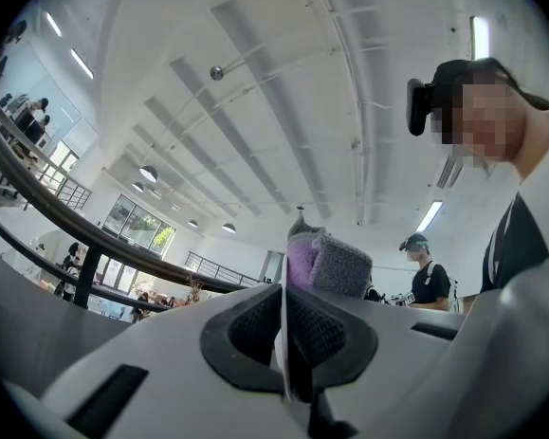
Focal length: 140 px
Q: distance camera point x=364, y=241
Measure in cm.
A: Around 392.3 centimeters.
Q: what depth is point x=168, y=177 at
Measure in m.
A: About 5.063 meters.
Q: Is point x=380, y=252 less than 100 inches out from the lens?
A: nope
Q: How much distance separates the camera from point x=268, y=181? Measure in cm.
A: Roughly 430.8 centimeters from the viewpoint.
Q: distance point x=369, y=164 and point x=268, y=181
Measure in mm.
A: Looks like 2846 millimeters.
